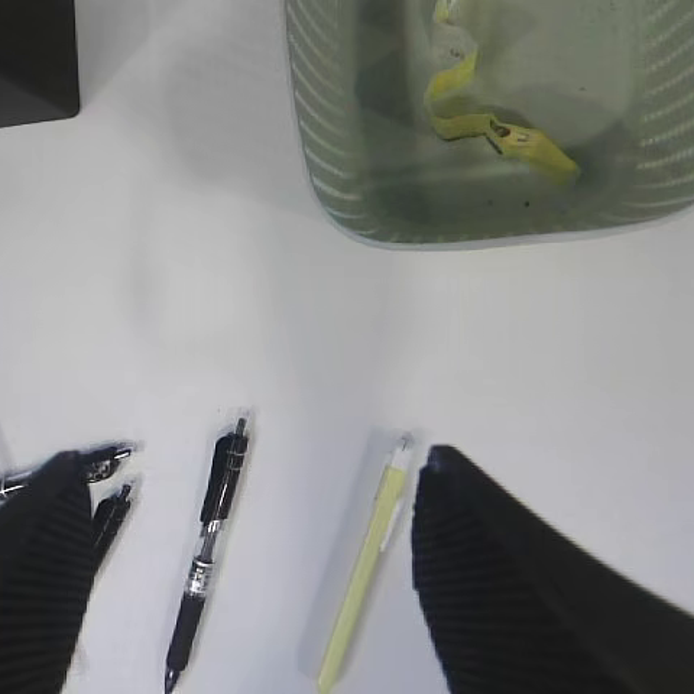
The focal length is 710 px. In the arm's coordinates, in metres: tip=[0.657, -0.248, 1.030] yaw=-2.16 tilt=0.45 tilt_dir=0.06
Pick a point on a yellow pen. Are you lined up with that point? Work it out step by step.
Yellow pen: at (388, 505)
Spot straight below the gripper: (373, 336)
Offset right in the picture ≈ 0.010 m
Offset up in the picture ≈ -0.078 m
Picture right, in the arm's axes = (cos(yaw), sin(yaw)) = (cos(-2.16), sin(-2.16)) = (-0.556, -0.831)
Picture up, in the arm's axes = (-sin(yaw), cos(yaw)) = (0.831, -0.556)
Move = offset right × picture right + offset up × picture up = 0.010 × (-0.556, -0.831) + (-0.078) × (0.831, -0.556) = (-0.070, 0.035) m
New position = tip + move = (0.657, -0.248) + (-0.070, 0.035) = (0.587, -0.213) m
Length of the move = √((-0.070)² + 0.035²) = 0.078 m
Lined up (within 0.02 m)? 0.078 ≥ 0.02, so no
